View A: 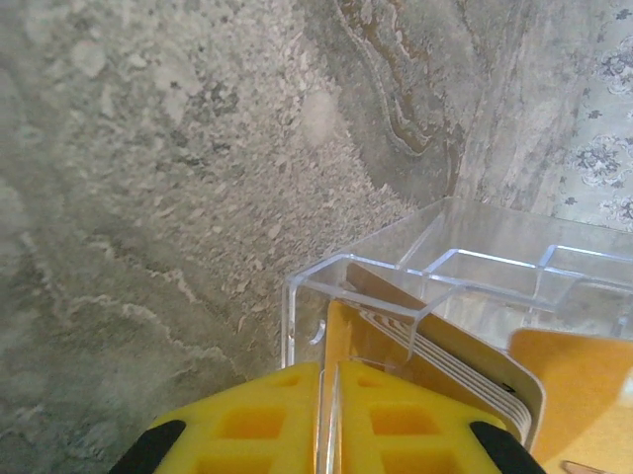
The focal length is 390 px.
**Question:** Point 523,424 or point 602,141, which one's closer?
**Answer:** point 523,424

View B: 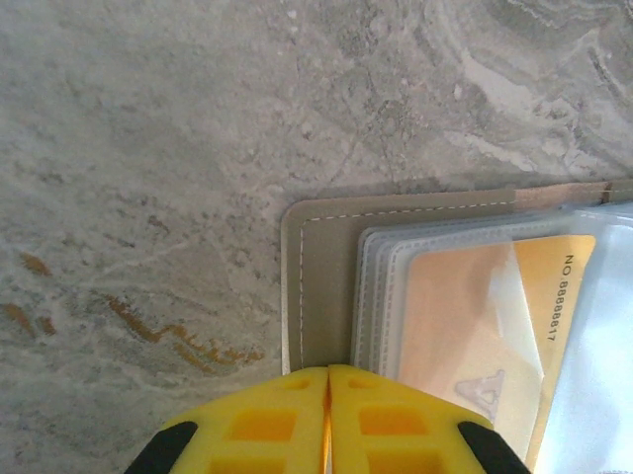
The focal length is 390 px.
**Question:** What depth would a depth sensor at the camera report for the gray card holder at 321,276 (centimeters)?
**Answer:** 8.3 centimetres

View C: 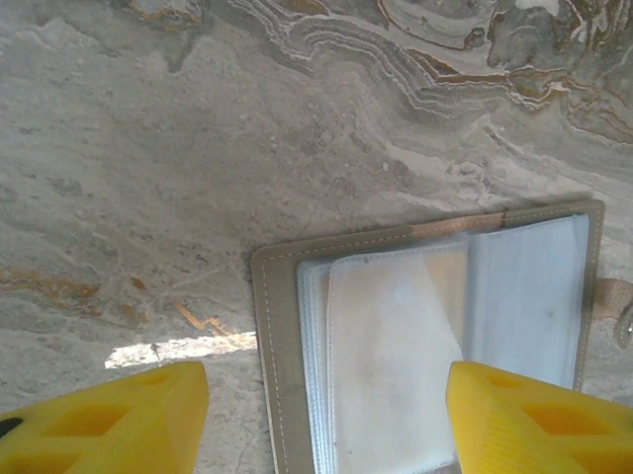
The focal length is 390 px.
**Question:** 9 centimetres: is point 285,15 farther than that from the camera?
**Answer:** yes

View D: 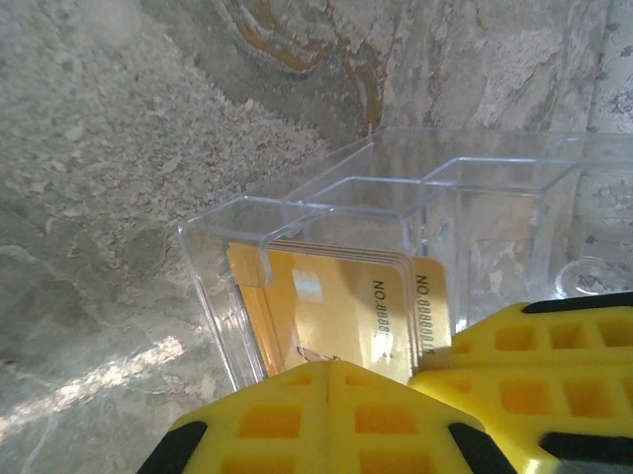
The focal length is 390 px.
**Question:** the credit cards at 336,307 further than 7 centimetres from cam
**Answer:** yes

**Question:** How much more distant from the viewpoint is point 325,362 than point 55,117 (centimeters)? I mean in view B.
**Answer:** 3.2 centimetres

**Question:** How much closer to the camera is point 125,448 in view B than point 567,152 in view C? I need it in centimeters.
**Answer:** 8.8 centimetres

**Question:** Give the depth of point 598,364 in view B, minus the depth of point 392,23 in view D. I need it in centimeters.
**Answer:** -4.3 centimetres

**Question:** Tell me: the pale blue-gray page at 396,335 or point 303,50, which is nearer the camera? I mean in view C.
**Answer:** point 303,50

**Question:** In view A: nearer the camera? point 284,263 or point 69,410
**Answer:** point 69,410

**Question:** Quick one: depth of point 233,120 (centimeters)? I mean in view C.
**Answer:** 11.6 centimetres

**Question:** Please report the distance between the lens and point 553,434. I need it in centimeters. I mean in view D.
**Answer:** 7.7 centimetres

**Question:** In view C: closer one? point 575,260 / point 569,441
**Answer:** point 569,441

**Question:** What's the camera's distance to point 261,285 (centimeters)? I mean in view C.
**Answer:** 12.9 centimetres

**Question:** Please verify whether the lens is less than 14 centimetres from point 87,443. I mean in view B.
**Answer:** yes

